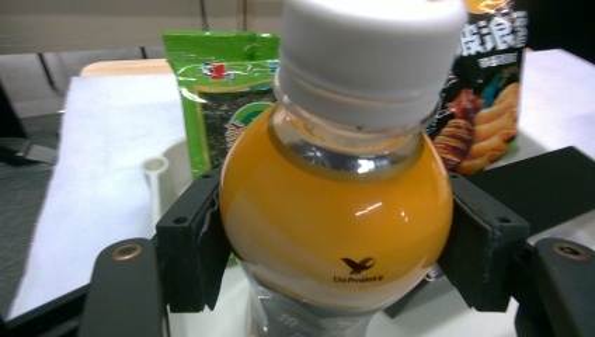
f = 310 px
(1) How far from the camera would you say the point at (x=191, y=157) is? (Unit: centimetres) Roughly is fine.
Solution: 20
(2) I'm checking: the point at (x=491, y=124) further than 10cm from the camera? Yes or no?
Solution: Yes
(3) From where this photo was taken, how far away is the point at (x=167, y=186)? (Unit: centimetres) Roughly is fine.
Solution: 20
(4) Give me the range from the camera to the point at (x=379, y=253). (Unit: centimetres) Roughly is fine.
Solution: 6
